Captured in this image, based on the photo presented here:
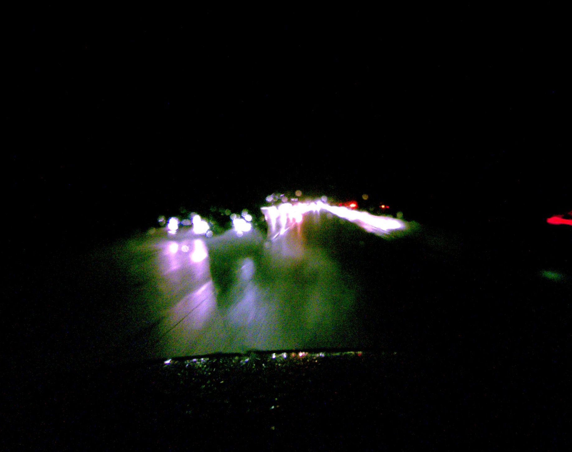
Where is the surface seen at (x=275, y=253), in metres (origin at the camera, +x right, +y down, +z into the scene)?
(-0.37, 0.95, 10.11)

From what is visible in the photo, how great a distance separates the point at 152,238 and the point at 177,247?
4.80m

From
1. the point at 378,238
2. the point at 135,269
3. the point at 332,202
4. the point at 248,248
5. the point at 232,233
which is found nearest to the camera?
the point at 332,202

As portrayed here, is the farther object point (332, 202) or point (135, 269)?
point (135, 269)

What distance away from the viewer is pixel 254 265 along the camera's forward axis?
8237 mm

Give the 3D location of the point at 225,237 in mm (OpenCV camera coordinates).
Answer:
(-2098, 402, 10287)

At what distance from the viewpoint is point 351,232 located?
1525cm

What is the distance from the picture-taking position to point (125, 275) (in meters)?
7.83

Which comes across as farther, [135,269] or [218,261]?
[218,261]

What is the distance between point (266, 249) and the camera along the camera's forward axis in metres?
10.9

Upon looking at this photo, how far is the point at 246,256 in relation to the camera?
9768 millimetres

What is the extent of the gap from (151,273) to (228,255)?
274cm

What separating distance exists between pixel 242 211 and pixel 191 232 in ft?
14.3

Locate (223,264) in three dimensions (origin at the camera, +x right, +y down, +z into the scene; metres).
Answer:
(-1.79, 1.12, 8.59)

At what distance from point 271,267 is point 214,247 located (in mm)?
3225

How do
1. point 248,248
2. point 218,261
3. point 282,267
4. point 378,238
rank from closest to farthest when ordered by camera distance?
point 282,267 → point 218,261 → point 248,248 → point 378,238

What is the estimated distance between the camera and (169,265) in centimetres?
898

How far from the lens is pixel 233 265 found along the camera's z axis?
842 cm

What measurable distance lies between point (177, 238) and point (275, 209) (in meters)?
42.6

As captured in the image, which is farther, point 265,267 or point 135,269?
point 135,269

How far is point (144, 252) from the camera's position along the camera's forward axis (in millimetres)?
11418

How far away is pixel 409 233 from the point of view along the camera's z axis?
8799mm

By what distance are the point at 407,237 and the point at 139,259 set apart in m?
8.91
